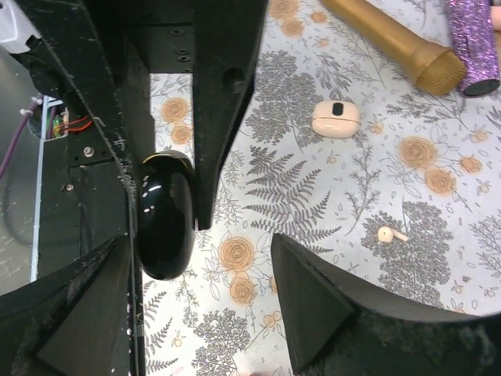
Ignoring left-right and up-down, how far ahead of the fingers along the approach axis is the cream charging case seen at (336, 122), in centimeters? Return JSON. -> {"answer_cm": 24.8}
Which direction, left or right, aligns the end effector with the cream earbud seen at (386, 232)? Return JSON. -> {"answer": "right"}
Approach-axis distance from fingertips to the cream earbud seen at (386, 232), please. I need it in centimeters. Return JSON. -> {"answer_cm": 12.9}
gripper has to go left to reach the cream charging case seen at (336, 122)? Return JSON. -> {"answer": false}
